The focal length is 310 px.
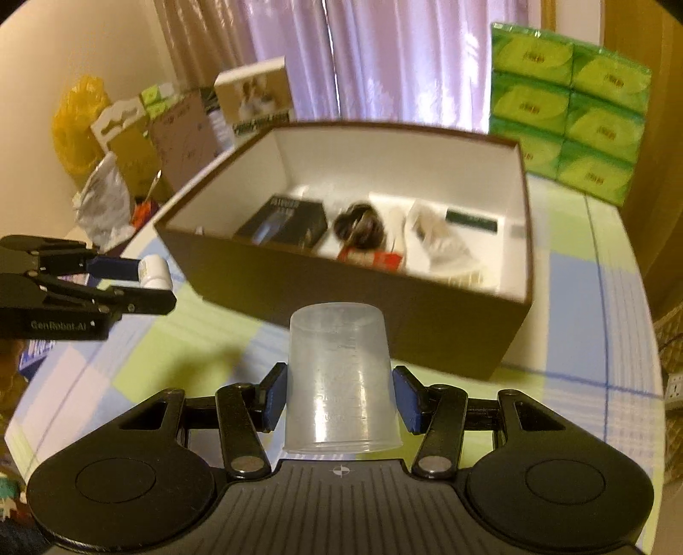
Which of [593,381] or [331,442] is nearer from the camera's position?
[331,442]

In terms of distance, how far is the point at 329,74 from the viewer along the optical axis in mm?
1182

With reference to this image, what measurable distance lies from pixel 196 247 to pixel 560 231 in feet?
1.455

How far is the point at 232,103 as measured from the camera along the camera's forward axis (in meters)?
0.482

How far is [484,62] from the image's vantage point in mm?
946

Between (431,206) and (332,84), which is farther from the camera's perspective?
(332,84)

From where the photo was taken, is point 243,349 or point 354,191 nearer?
point 243,349

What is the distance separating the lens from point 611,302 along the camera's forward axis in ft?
0.898

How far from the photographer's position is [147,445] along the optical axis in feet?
0.184

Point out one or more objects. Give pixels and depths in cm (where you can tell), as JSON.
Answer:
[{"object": "open brown box", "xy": [427, 325], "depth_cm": 22.4}, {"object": "upturned clear cup", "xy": [340, 380]}, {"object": "table", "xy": [576, 406], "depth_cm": 21.9}]

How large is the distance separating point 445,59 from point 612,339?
4.229 feet

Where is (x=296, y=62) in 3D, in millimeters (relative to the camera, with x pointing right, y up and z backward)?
(-200, 1081, -1185)

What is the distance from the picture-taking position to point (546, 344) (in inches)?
10.41

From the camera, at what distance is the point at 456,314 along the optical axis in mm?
202

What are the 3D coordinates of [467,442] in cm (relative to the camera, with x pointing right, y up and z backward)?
(10.2, -11.8, -22.2)

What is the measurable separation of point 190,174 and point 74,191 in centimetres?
70.5

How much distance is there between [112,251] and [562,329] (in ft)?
4.117

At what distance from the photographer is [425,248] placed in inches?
13.77
